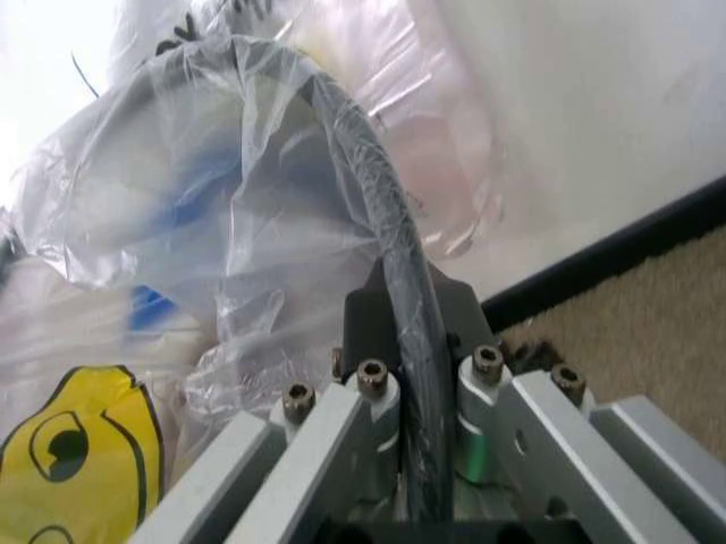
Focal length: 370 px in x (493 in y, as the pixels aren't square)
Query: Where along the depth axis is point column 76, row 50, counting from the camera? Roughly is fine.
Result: 35 cm
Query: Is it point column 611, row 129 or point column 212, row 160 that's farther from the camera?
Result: Point column 611, row 129
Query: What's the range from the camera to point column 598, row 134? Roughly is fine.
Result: 40 cm
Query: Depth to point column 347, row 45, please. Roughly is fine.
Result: 32 cm
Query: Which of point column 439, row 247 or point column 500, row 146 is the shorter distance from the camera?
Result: Point column 500, row 146
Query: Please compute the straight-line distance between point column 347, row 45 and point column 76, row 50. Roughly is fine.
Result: 27 cm
